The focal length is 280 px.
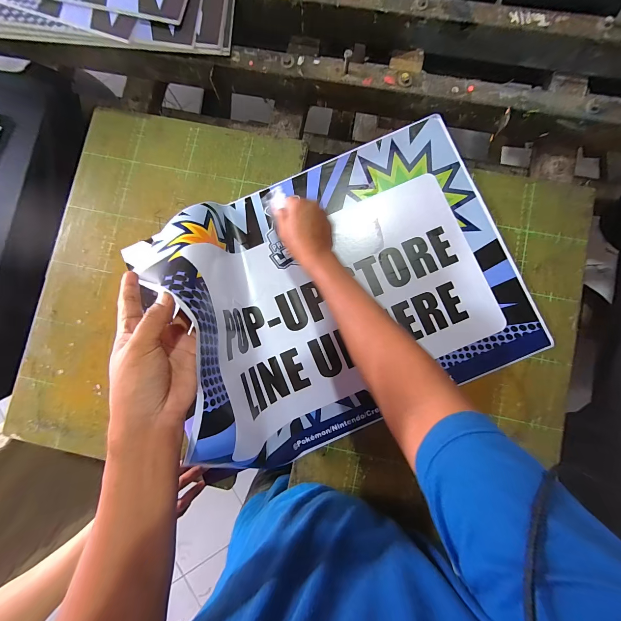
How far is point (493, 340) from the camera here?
0.442 m

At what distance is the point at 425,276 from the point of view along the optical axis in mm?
455

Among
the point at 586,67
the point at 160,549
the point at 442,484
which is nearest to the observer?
the point at 442,484

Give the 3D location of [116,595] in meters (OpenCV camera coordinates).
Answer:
(-0.157, 0.232, 0.226)

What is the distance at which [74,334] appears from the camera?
48.0 centimetres

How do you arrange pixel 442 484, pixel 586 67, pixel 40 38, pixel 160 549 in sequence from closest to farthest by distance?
1. pixel 442 484
2. pixel 160 549
3. pixel 40 38
4. pixel 586 67

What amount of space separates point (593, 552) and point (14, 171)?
2.835 ft

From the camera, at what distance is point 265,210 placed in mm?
476

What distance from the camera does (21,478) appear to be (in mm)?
562

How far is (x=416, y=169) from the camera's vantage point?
46.8 cm

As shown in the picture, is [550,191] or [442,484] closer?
[442,484]

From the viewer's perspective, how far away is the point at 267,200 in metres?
0.476

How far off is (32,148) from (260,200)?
438 millimetres

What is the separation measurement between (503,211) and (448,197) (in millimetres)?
94

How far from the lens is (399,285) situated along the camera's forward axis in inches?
17.99

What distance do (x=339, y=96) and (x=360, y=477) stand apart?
63.0 centimetres

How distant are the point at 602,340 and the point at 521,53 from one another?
20.17 inches

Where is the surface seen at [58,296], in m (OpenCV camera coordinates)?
(-0.435, -0.024, 0.481)

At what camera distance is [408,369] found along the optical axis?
28.3cm

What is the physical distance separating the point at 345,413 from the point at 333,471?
9.2 centimetres

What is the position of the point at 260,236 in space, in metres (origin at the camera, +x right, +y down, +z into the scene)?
(-0.085, -0.126, 0.472)

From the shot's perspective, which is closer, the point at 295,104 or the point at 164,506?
the point at 164,506

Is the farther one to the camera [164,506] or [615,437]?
[615,437]
